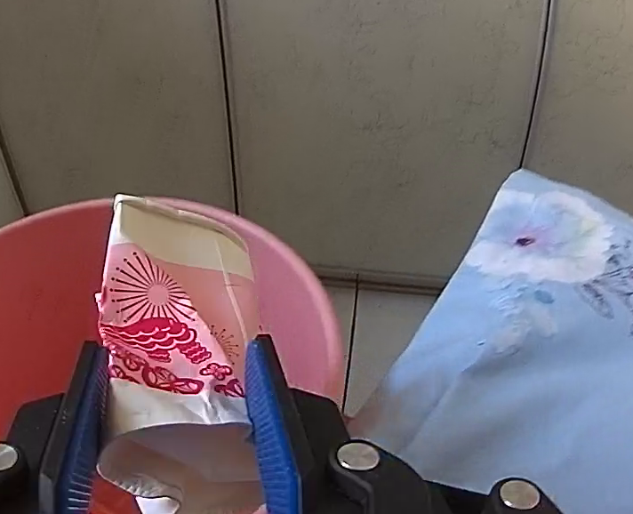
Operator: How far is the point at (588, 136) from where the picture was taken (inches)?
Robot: 26.3 inches
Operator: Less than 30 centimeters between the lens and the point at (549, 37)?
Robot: no
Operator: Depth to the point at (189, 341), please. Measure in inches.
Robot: 5.4 inches
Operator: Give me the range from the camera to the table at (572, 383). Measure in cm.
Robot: 23.1 centimeters
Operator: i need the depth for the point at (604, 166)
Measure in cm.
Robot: 69.4 centimeters
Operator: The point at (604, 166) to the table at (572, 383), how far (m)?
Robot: 0.576 meters
